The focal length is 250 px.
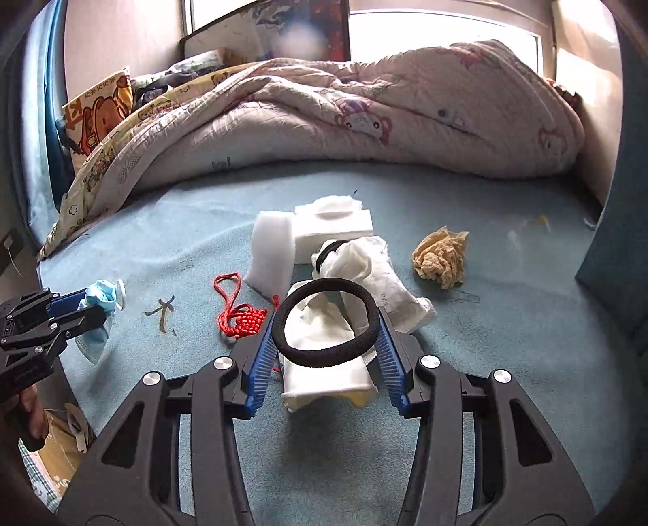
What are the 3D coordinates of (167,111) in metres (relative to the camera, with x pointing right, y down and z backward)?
(-0.369, -0.337, -0.422)

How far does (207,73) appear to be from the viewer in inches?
22.51

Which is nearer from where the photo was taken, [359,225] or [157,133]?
[359,225]

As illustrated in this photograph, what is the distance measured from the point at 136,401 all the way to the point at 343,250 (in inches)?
5.02

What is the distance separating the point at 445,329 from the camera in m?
0.165

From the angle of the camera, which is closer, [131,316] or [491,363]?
[491,363]

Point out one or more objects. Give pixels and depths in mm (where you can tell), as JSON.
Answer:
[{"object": "red knotted cord", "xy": [242, 319]}, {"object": "white paper bag", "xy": [327, 381], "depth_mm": 103}, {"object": "rumpled quilt", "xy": [344, 121], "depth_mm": 397}, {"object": "tan paper ball", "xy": [441, 259], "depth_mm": 191}, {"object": "cartoon pillow", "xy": [96, 113]}, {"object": "black hair band", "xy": [326, 323]}]

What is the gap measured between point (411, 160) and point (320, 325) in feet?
1.249

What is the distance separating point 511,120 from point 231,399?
44.7cm

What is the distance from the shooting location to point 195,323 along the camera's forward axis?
189mm

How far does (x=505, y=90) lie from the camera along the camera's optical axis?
0.787ft

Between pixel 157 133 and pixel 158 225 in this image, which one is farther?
pixel 157 133

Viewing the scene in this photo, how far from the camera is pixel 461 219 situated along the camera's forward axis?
0.903ft

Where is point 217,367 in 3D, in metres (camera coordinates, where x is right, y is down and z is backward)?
(-0.036, 0.038, -0.073)

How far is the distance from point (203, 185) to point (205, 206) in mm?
104

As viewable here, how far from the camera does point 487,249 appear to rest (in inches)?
8.97

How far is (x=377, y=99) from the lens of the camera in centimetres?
37.4

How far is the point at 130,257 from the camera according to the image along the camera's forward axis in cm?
27.7
